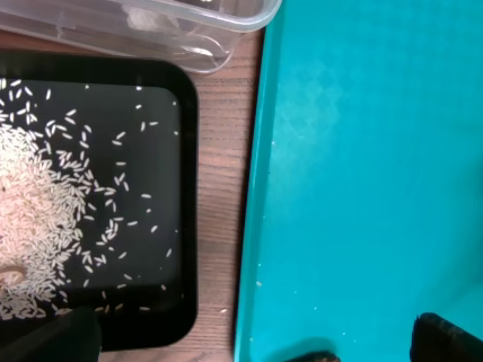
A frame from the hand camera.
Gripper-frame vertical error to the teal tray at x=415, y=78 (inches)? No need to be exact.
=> Move the gripper 1 in up.
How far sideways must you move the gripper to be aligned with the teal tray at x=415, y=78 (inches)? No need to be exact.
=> 5 in right, more or less.
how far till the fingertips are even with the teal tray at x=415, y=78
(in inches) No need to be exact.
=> Approximately 10 in.
